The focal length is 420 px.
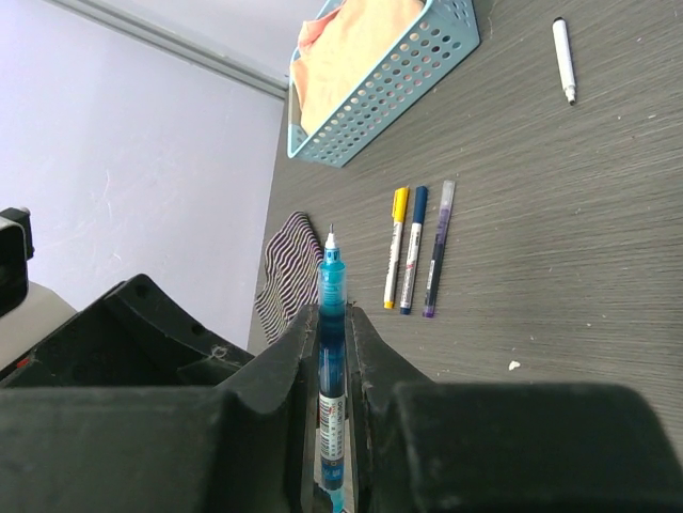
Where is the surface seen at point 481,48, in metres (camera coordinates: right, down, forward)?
(0.152, -0.222, 0.433)

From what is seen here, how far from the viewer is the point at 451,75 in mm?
464

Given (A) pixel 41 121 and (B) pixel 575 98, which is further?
(A) pixel 41 121

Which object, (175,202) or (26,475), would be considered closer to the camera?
(26,475)

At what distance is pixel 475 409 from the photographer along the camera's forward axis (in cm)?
3.3

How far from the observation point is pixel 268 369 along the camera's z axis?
0.290ft

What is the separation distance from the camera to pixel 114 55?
30.84 inches

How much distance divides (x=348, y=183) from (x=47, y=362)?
49.5 cm

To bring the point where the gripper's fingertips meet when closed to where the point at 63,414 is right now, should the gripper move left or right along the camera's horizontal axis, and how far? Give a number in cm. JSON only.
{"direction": "left", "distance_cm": 2.0}

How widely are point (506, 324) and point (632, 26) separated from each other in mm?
242

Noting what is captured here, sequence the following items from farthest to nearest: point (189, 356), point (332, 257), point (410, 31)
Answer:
point (410, 31)
point (189, 356)
point (332, 257)

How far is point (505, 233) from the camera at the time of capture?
367 mm

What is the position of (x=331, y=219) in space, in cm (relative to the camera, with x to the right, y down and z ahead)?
(-0.7, -6.3, 63.3)

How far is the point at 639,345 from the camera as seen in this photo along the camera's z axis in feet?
0.867

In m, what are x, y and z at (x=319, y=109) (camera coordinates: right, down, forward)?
(-0.023, -0.211, 0.582)

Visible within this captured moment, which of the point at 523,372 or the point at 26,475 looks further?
the point at 523,372

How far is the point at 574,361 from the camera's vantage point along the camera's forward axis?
29.6 centimetres

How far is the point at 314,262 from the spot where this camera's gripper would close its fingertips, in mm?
477

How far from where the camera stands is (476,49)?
1.441 ft

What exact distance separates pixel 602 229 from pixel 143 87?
823 millimetres

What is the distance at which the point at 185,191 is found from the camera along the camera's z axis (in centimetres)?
83.6

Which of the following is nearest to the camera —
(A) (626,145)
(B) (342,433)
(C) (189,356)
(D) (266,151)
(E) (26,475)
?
(E) (26,475)

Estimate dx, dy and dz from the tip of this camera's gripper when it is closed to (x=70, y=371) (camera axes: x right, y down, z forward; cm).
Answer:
(-10.0, 2.4, 1.1)

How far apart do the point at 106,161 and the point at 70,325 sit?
70.7cm

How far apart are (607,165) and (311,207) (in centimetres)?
46.2

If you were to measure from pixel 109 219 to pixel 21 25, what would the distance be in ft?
1.160

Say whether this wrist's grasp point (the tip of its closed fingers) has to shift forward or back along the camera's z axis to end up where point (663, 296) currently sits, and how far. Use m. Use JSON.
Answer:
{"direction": "forward", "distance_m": 0.109}
